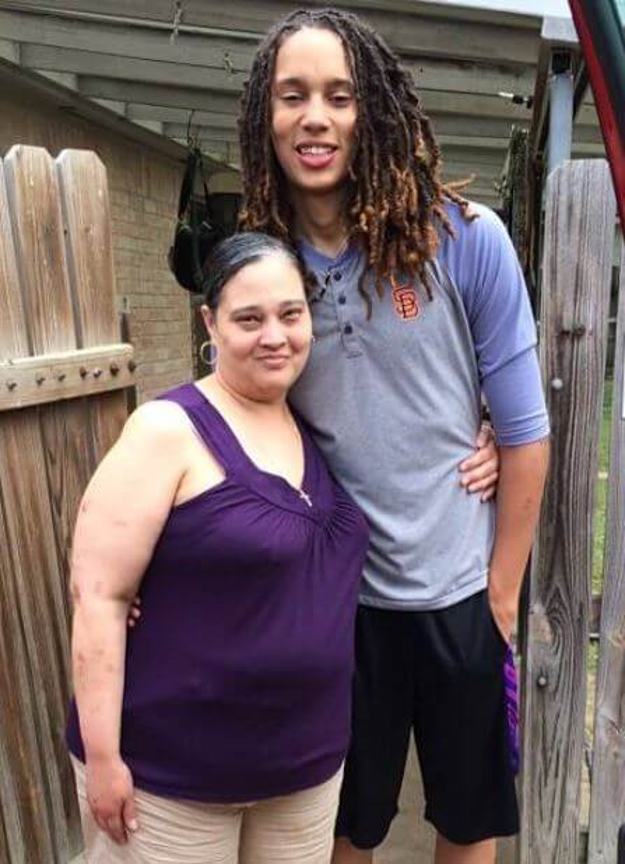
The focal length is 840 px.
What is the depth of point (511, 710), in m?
1.86
